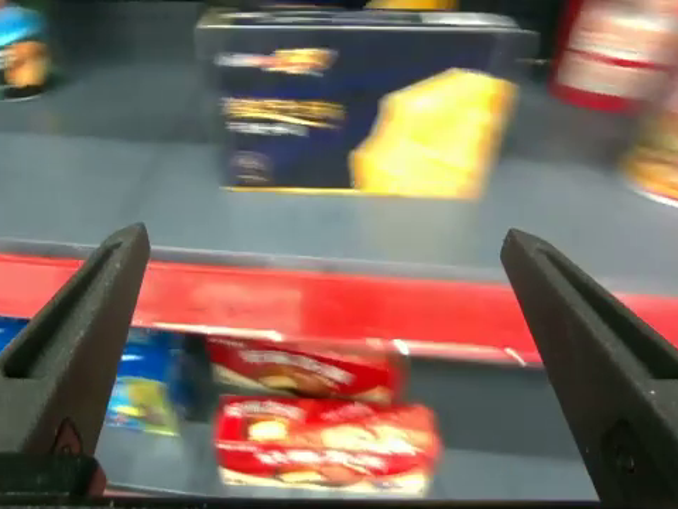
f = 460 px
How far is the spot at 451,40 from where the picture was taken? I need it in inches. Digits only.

8.9

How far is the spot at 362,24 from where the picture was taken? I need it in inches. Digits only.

8.6

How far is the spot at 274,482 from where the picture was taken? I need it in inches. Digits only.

19.6

